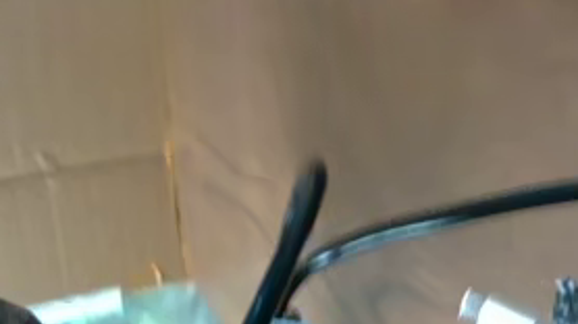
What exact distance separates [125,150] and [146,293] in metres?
0.234

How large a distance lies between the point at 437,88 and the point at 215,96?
1.397 ft

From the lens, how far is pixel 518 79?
0.989ft

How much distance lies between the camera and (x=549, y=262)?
304mm

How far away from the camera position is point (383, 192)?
434 millimetres

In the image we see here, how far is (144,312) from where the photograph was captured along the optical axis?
3.500 feet

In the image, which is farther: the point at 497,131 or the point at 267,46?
the point at 267,46

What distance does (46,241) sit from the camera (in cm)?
97.9

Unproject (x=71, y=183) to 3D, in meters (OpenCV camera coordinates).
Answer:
(-0.314, 0.030, 0.968)

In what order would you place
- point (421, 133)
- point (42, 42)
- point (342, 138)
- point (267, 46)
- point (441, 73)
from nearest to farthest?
point (441, 73)
point (421, 133)
point (342, 138)
point (267, 46)
point (42, 42)

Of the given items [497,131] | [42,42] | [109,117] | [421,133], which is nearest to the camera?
[497,131]

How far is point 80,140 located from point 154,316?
12.30 inches

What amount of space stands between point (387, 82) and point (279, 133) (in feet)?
0.645

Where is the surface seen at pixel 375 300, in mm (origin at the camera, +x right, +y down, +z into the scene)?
(58, 93, 471)

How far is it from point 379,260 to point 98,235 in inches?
25.57

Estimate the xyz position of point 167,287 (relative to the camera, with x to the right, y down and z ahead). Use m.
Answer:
(-0.192, 0.196, 1.070)

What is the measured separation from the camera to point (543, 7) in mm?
279

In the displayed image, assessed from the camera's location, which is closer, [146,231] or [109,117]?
[109,117]

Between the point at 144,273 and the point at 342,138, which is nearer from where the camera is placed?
the point at 342,138

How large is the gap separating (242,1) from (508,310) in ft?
1.270

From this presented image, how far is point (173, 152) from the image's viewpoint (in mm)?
1012

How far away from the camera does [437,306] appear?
39.7cm

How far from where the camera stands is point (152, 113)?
986mm
